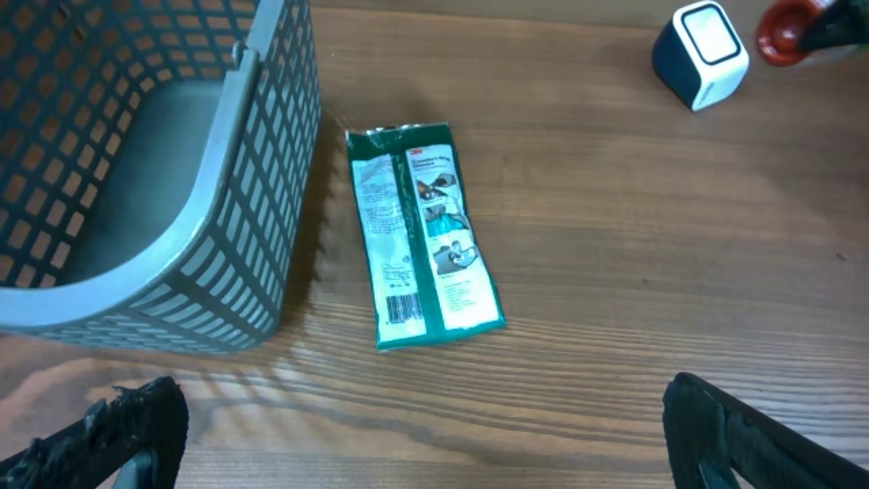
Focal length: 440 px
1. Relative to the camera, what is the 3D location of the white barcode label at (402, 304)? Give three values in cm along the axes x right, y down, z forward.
(-3.5, 6.4, 47.2)
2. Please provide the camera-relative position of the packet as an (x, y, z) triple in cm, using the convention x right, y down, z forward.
(-0.3, 4.4, 48.4)
